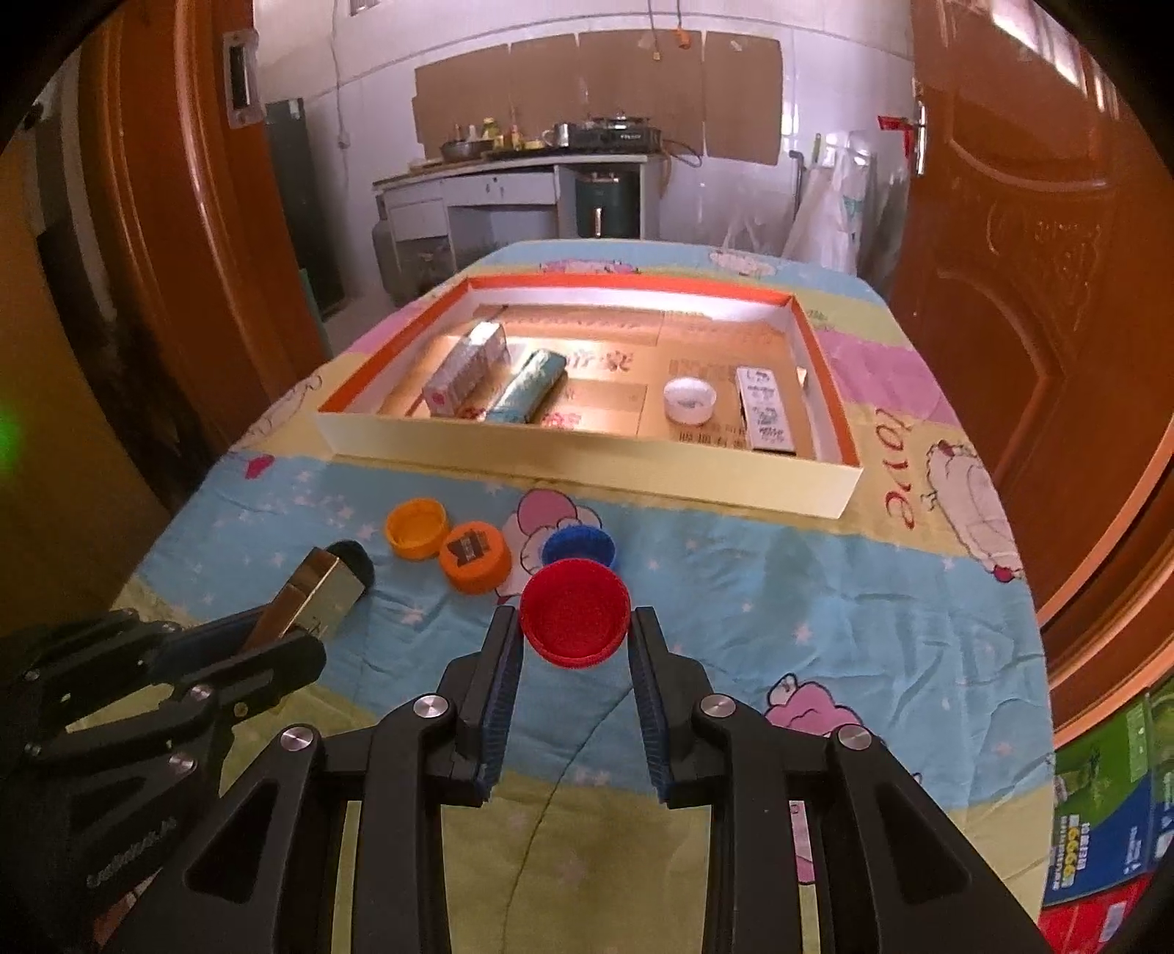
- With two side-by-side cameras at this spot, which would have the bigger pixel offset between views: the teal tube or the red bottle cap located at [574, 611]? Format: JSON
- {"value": "the red bottle cap"}
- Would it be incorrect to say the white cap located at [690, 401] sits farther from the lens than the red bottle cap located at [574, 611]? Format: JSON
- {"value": "no"}
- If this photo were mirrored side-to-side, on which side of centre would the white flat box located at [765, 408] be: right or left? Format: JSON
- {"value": "left"}
